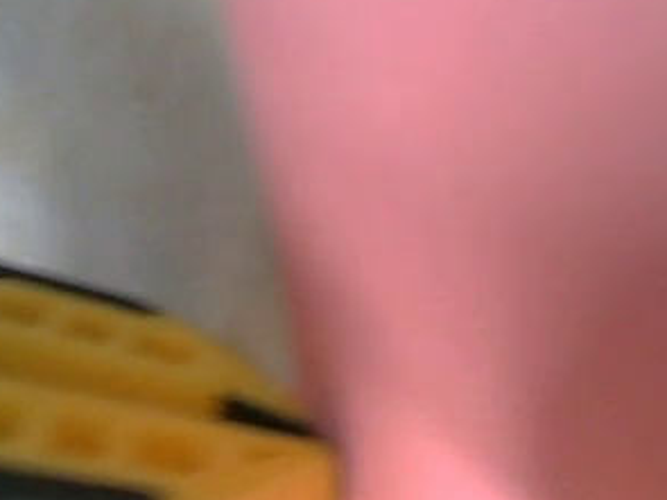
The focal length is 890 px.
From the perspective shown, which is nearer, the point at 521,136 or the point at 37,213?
the point at 521,136

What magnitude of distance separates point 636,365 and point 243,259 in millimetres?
74

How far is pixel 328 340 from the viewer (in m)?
0.139

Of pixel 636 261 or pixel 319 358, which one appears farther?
pixel 319 358

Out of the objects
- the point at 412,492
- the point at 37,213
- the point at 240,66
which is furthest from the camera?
the point at 37,213

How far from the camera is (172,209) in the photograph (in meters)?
0.168

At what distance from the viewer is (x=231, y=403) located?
0.140m

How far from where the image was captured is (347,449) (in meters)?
0.138

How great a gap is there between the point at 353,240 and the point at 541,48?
4.1 centimetres

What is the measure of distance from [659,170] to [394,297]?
0.044 meters

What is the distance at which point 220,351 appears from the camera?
0.152 metres

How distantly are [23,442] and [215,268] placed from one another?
0.057 metres

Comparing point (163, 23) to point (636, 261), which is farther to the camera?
point (163, 23)

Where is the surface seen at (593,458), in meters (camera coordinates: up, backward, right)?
(-0.025, -0.104, 0.031)

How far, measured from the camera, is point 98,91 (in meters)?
0.185

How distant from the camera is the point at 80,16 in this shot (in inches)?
7.35

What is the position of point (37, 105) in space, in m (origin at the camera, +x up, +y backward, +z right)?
(0.032, -0.206, -0.067)

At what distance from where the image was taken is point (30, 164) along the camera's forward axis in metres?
0.212

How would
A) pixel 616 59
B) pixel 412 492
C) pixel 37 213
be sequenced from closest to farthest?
pixel 616 59 < pixel 412 492 < pixel 37 213

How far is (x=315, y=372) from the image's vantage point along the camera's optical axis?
0.142m

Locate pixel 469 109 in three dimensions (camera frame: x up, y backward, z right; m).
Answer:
(0.018, -0.113, 0.017)

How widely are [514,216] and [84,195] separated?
0.113 metres

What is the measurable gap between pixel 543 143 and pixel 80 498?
0.068m
